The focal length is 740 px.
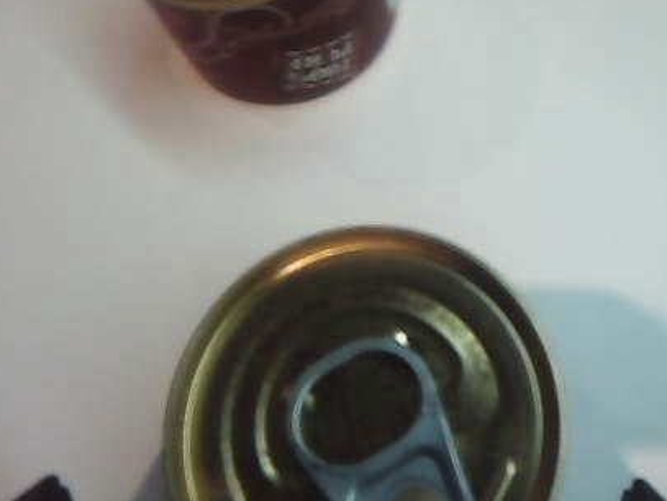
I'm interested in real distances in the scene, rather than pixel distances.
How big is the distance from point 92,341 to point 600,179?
0.108 m

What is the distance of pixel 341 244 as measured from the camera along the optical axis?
113mm

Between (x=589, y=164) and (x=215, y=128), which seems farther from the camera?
(x=215, y=128)

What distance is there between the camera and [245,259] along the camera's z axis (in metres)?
0.157

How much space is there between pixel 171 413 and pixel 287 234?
0.183 ft

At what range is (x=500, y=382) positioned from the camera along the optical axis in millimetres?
101

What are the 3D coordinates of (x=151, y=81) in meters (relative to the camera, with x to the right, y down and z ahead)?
(-0.042, -0.040, 0.179)

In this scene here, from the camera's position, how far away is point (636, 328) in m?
0.134

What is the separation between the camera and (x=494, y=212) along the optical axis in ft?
0.487

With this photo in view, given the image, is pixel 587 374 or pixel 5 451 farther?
pixel 5 451

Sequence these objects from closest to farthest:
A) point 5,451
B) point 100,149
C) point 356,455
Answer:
1. point 356,455
2. point 5,451
3. point 100,149

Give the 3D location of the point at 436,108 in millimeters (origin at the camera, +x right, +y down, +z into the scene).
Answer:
(22, -31, 160)

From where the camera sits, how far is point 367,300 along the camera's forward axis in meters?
0.110

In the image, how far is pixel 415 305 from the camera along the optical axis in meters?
0.107

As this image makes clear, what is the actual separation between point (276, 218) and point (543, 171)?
5.7cm

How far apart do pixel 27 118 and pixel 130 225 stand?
0.041 metres

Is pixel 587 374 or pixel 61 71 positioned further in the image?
pixel 61 71

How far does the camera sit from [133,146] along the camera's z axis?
0.174 m

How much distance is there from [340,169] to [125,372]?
5.9 centimetres

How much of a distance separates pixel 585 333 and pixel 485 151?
0.043 meters

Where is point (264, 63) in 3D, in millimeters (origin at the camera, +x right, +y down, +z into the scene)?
(-14, -38, 153)

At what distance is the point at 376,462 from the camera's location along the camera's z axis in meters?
0.102

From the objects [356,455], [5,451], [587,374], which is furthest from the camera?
[5,451]
